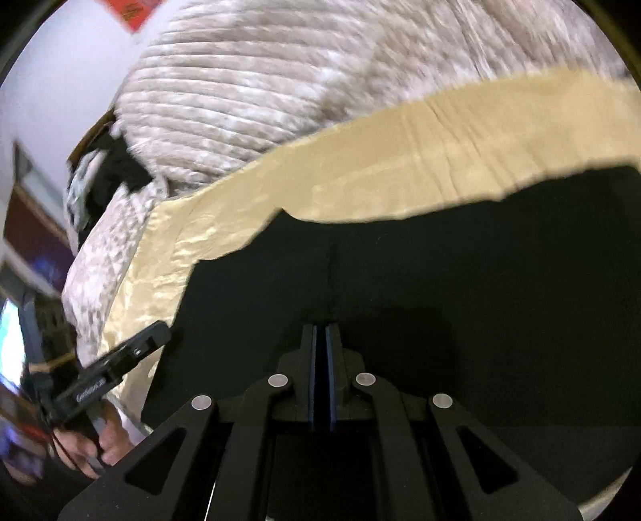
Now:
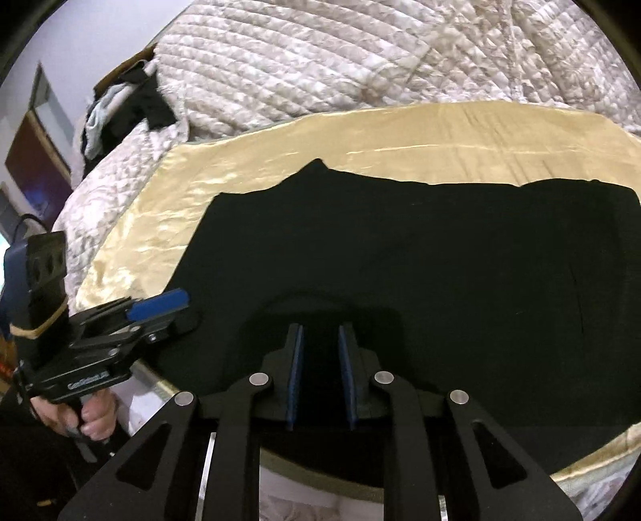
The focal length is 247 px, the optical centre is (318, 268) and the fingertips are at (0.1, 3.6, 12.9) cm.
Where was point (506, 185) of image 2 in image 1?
[484, 202]
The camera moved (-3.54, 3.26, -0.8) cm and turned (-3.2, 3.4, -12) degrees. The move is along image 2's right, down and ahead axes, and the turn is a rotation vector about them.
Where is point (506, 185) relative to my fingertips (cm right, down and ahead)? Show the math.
In image 1: (484, 202)
Lens distortion: too large to triangulate
Depth by eye ≈ 14.2 cm
Right of the camera ≈ 14.5 cm
Down from the camera ≈ -6.4 cm
From the fingertips = (right, down, depth) − fingertips = (14.5, -6.4, 14.2) − (0.1, 3.6, 12.9) = (14.4, -10.0, 1.3) cm
Between the fingers? no
